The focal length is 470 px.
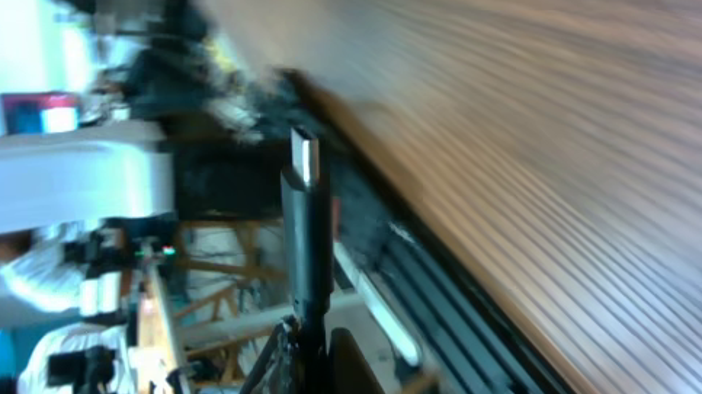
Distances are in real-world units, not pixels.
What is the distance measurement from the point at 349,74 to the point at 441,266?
0.610 feet

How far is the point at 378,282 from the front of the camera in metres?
0.39

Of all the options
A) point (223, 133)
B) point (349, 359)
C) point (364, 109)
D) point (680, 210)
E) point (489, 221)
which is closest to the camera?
point (349, 359)

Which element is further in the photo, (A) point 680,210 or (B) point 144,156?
(B) point 144,156

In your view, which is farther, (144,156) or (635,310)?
(144,156)

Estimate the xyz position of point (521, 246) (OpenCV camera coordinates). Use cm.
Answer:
(9.8, 2.8, 27.9)

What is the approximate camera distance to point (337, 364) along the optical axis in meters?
0.08

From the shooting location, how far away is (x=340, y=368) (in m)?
0.07

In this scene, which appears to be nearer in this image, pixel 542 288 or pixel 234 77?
pixel 542 288

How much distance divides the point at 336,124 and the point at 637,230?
27.2 cm

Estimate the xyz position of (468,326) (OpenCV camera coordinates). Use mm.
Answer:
(75, 82, 310)

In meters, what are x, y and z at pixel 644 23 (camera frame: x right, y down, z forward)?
(0.128, -0.076, 0.208)

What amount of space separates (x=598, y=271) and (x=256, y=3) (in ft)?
1.60

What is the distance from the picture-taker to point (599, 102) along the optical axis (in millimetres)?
229

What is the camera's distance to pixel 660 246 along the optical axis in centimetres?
21.6

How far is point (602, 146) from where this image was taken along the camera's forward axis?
0.759 feet

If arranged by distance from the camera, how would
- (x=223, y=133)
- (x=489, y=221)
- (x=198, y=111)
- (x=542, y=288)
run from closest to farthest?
(x=542, y=288)
(x=489, y=221)
(x=223, y=133)
(x=198, y=111)

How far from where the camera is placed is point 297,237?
0.08 metres

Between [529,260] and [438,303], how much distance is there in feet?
0.26

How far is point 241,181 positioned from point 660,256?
25.4 cm

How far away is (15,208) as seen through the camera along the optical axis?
0.28 m

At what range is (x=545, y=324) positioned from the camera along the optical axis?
0.27m

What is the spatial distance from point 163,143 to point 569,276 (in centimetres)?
25.7
